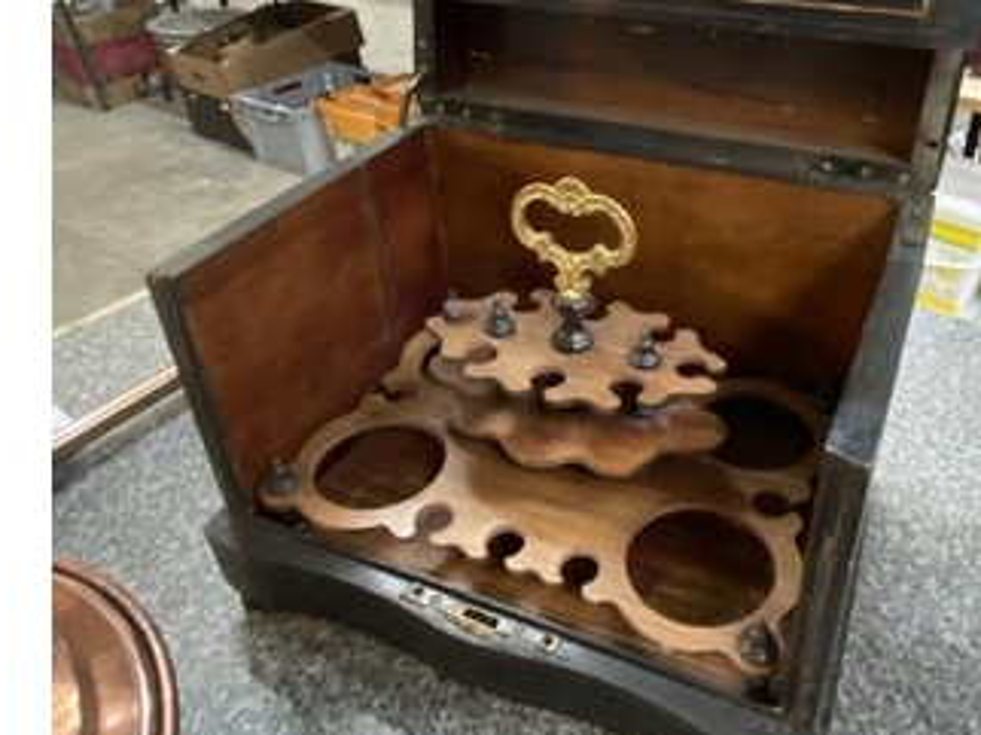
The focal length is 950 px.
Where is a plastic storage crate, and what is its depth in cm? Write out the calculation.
Location: (290, 117)
Edges: (254, 154), (348, 65)
Size in pixels = sqrt((348 - 254)^2 + (154 - 65)^2) = 129 px
True size: about 32.5 cm
Distance = focal length * true size / size in pixels = 950 * 32.5 / 129 = 239.3 cm
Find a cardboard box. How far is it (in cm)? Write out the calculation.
Location: (266, 47)
Edges: (169, 71), (357, 22)
Size in pixels = sqrt((357 - 169)^2 + (71 - 22)^2) = 194 px
True size: about 51.0 cm
Distance = focal length * true size / size in pixels = 950 * 51.0 / 194 = 249.7 cm
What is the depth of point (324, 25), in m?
2.523
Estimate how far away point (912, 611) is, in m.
1.149
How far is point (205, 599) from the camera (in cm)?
115.9
